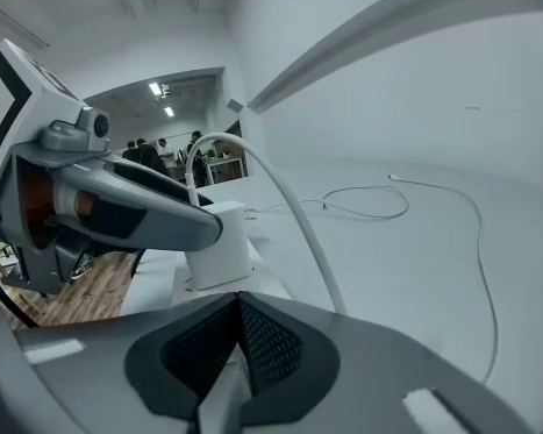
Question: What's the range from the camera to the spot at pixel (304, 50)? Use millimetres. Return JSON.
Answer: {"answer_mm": 943}

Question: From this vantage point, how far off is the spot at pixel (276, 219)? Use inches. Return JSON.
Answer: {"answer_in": 12.9}

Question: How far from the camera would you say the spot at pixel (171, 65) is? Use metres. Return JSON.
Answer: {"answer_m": 1.713}

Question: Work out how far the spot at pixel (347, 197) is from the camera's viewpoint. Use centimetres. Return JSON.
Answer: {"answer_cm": 39.0}

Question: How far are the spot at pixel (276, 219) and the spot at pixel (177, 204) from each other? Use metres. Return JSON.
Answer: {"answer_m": 0.245}

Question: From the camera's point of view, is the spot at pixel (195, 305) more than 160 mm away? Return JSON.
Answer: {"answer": false}

